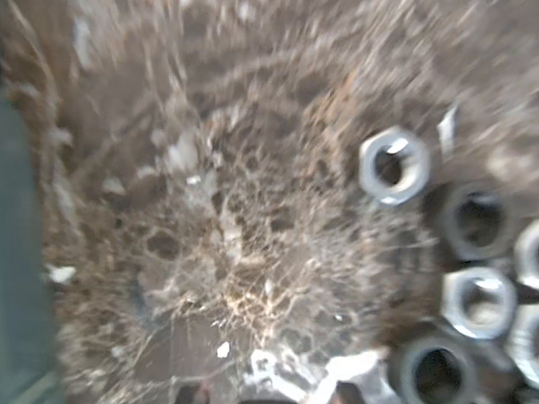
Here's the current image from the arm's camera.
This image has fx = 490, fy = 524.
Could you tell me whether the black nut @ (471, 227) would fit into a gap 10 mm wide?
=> no
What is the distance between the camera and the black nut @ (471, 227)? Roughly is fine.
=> about 158 mm
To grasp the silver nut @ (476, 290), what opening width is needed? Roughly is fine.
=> about 24 mm
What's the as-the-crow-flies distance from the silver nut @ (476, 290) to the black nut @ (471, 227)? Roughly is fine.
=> about 20 mm
